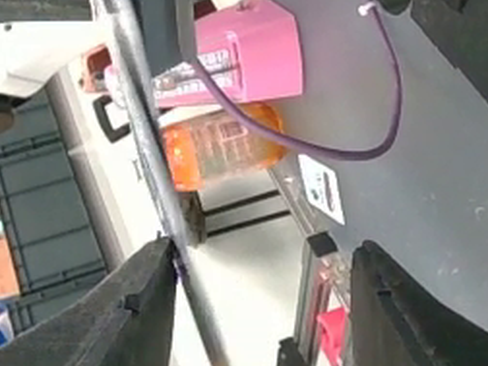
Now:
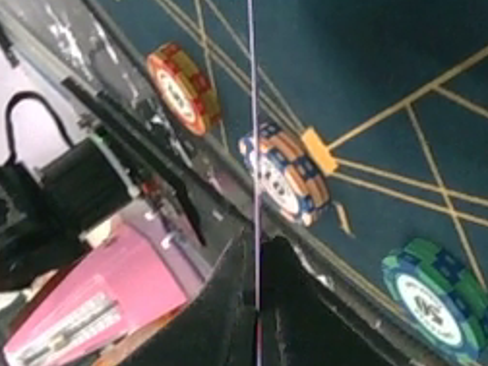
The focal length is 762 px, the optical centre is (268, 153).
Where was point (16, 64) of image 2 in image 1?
out of view
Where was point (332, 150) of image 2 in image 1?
out of view
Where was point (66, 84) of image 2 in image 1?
out of view
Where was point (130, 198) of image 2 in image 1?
out of view
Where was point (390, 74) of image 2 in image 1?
out of view
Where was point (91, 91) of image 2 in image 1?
out of view
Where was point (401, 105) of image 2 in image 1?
out of view
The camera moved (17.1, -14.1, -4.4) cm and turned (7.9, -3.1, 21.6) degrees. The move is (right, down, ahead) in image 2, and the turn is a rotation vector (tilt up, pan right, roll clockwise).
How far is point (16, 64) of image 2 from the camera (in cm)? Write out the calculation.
In image 1: out of view, so can't triangulate
Depth by eye ~ 84.3 cm
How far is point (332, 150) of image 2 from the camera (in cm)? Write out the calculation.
In image 1: out of view, so can't triangulate
Depth by eye ~ 24.2 cm
